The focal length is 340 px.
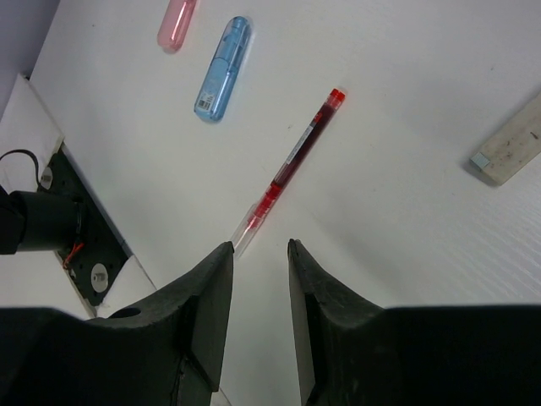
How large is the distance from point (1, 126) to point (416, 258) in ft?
2.065

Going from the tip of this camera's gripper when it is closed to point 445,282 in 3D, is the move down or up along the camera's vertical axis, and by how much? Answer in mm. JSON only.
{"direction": "down", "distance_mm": 23}

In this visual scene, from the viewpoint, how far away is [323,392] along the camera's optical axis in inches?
2.56

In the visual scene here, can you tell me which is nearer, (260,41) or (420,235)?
(420,235)

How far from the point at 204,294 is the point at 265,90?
20.0cm

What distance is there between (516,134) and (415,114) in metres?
0.053

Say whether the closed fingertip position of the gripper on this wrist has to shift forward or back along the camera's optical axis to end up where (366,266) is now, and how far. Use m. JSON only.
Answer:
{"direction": "forward", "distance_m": 0.054}

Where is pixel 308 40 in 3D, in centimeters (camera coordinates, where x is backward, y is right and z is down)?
(-23.6, 2.6, -11.8)

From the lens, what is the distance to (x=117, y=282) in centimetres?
33.3

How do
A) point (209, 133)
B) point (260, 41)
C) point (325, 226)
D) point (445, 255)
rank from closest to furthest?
point (445, 255) → point (325, 226) → point (260, 41) → point (209, 133)

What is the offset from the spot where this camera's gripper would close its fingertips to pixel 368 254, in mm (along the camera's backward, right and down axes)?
(-54, 64, 11)

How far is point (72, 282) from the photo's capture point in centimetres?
38.6

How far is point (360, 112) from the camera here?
212 mm

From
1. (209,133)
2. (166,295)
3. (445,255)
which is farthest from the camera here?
(209,133)

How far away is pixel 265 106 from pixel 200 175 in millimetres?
80

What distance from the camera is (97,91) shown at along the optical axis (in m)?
0.383

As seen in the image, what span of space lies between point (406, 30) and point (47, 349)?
230mm

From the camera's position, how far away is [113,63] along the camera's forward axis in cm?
36.9

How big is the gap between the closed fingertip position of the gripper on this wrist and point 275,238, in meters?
0.091

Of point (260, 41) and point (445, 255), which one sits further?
point (260, 41)

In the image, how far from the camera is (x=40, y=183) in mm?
429

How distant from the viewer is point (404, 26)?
7.89 inches

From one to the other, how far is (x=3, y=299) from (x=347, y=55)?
57.3 centimetres

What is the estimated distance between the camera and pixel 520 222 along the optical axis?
163 mm

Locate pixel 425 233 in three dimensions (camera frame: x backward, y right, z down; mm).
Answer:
(-186, 86, 16)

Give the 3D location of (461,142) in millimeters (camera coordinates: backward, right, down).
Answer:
(-180, 103, -34)
